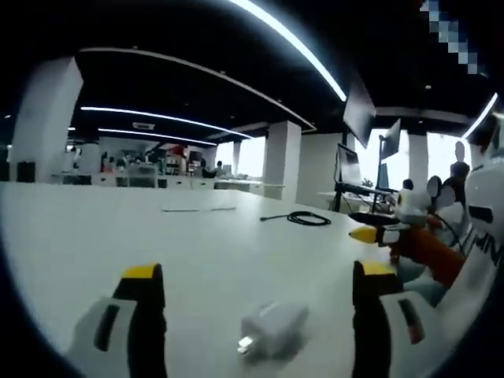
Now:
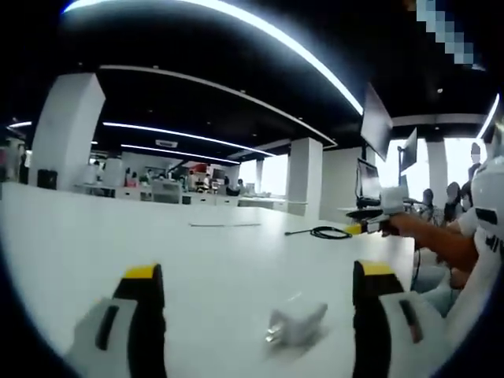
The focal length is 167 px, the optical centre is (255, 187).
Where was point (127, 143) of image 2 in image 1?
[104, 127]
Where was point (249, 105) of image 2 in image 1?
[228, 86]
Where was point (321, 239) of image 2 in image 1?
[299, 225]
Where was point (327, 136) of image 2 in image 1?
[307, 120]
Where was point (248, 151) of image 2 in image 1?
[226, 133]
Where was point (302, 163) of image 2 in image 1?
[280, 146]
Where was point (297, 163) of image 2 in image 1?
[274, 146]
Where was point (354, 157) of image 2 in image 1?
[334, 143]
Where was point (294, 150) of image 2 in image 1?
[272, 133]
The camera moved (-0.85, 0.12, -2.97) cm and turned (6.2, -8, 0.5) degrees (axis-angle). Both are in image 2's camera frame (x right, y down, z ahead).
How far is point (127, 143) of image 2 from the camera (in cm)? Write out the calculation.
Same point in image 1: (104, 127)
Lens distortion: too large to triangulate
Estimated depth ~ 484.4 cm
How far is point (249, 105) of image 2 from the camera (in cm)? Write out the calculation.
Same point in image 1: (228, 86)
Lens distortion: too large to triangulate
Estimated depth ~ 334.4 cm
